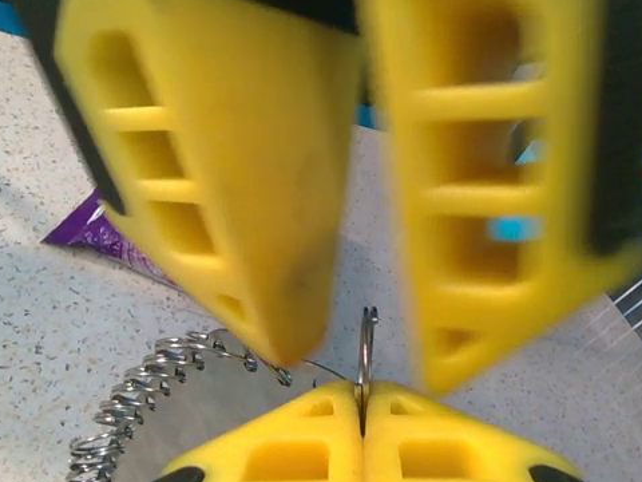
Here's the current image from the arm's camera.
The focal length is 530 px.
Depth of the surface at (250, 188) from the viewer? Approximately 74 millimetres
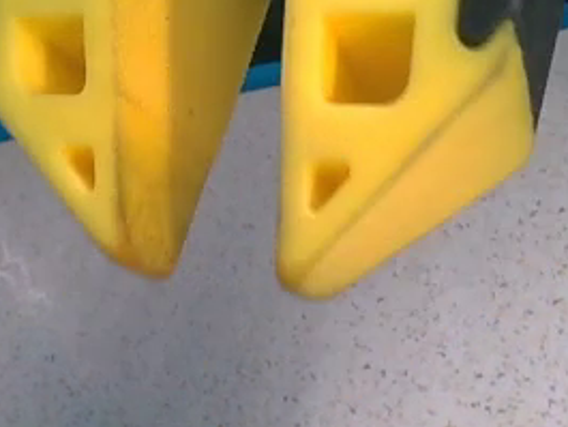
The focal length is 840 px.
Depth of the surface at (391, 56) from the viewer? Approximately 98 millimetres
